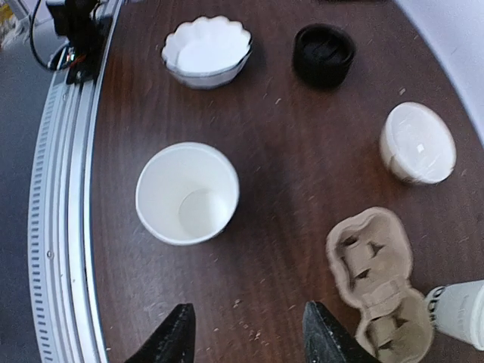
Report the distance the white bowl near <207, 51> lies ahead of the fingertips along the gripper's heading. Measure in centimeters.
37.4 centimeters

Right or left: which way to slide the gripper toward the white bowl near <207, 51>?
left

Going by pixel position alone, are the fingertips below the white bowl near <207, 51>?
yes

